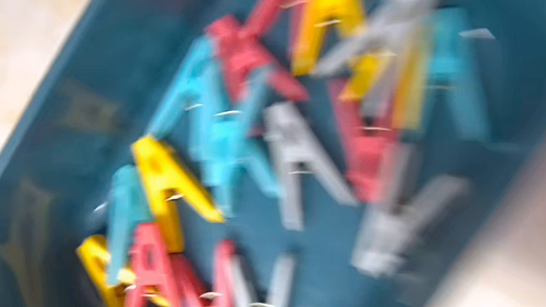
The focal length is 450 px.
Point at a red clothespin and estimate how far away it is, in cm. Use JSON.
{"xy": [365, 140], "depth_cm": 20.9}
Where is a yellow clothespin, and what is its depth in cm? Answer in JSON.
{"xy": [169, 182], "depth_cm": 22.7}
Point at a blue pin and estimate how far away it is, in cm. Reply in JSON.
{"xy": [129, 207], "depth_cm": 22.9}
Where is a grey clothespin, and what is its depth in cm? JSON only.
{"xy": [298, 154], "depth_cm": 21.6}
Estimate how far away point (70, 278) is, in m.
0.24
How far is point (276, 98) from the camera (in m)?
0.23
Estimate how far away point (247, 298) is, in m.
0.22
